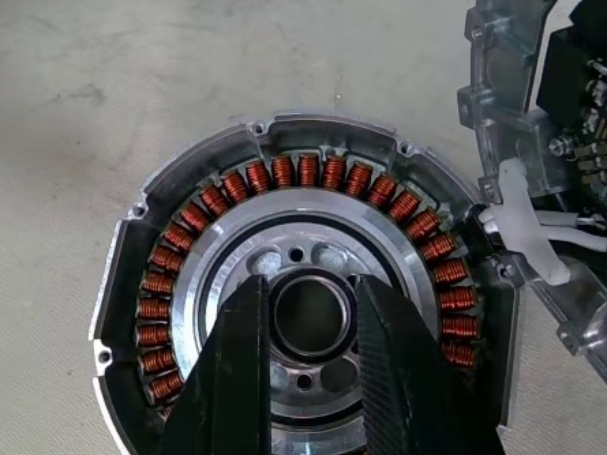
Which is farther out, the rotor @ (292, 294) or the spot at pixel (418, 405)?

The rotor @ (292, 294)

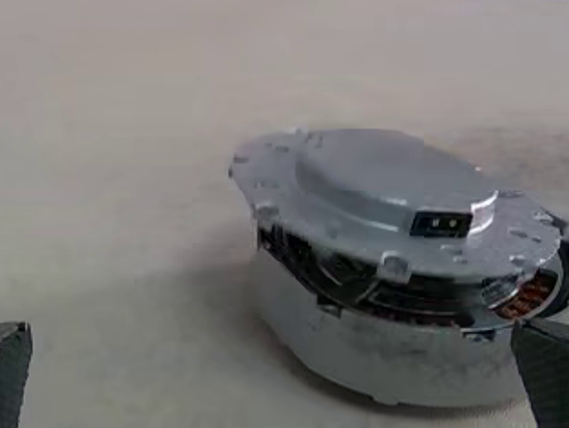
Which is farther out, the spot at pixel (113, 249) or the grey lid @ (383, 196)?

The spot at pixel (113, 249)

